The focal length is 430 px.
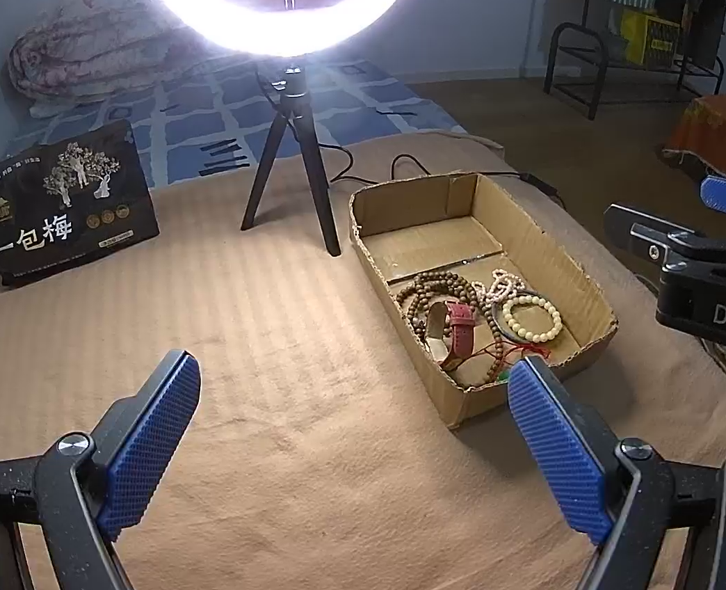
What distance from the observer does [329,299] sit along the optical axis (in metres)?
0.427

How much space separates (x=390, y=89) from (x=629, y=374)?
0.779 metres

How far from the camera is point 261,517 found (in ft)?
0.899

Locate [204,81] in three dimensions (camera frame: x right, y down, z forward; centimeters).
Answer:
(-40.5, -53.3, 93.7)

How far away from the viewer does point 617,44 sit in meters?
1.494

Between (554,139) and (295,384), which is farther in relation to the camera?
(554,139)

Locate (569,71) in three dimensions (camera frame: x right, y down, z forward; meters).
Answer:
(1.188, -1.218, 1.971)

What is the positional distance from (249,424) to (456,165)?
47.3 cm

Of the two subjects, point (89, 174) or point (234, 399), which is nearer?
point (234, 399)

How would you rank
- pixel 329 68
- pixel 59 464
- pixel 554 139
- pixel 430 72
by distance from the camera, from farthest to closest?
pixel 430 72 → pixel 554 139 → pixel 329 68 → pixel 59 464

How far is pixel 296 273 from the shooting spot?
452mm

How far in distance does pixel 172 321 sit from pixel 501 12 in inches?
80.17

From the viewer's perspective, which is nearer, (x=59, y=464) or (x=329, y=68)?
(x=59, y=464)

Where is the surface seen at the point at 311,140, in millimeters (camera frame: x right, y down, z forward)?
(-53, -161, 427)

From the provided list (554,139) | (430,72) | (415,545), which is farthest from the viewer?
(430,72)

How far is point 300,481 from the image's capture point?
296mm

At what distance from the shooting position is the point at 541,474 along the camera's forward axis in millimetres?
297

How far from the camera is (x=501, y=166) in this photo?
0.624m

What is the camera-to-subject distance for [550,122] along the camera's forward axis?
1.539 m

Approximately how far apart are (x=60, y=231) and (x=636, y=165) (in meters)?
1.702

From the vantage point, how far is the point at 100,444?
0.075 m

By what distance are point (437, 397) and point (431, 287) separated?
0.131 metres

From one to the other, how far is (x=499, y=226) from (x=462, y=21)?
1.671 meters
